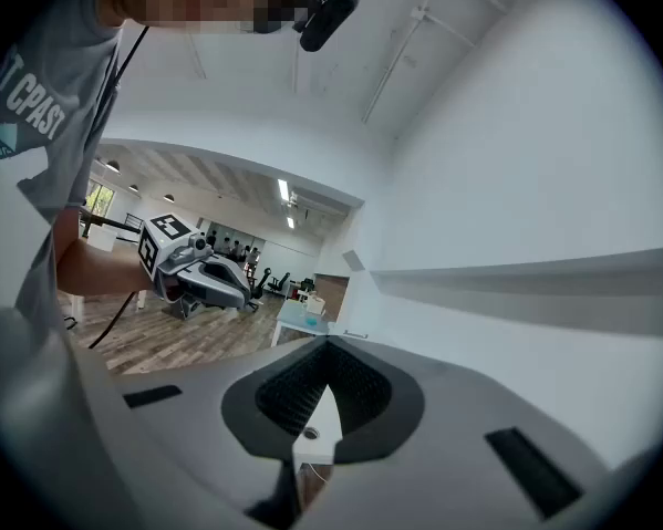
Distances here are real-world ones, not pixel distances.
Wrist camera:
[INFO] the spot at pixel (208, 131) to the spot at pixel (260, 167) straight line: 0.79 metres
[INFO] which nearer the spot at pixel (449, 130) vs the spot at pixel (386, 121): The spot at pixel (449, 130)
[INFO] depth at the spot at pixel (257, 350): 2.16 metres
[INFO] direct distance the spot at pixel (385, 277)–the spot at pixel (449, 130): 1.17 metres
